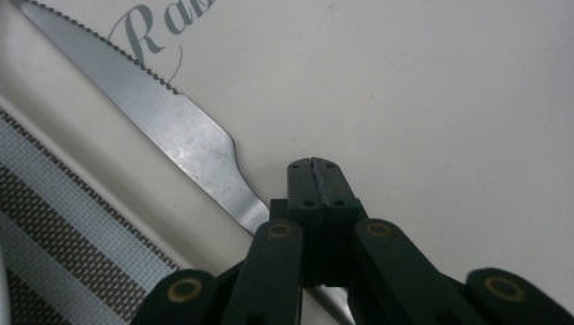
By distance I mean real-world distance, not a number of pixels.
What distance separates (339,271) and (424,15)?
0.120 m

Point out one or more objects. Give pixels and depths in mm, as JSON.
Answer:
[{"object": "beige tray", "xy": [439, 102], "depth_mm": 127}, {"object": "serrated table knife", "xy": [183, 127], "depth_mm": 111}]

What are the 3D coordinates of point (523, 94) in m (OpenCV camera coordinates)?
(0.108, -0.031, 0.133)

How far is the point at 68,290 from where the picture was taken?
0.102 meters

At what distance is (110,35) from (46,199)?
0.066 m

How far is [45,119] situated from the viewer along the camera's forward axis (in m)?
0.101

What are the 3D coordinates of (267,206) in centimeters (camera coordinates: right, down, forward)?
(-0.7, 1.6, 11.0)

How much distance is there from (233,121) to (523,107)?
0.424ft

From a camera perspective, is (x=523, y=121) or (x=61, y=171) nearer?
(x=61, y=171)

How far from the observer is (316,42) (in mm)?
124

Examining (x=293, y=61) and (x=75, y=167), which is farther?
(x=293, y=61)

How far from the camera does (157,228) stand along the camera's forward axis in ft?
0.331

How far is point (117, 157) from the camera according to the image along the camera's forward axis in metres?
0.106

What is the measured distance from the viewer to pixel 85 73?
0.109m

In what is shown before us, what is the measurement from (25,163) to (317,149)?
108 mm

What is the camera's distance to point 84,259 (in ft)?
0.337

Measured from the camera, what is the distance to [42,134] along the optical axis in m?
0.096
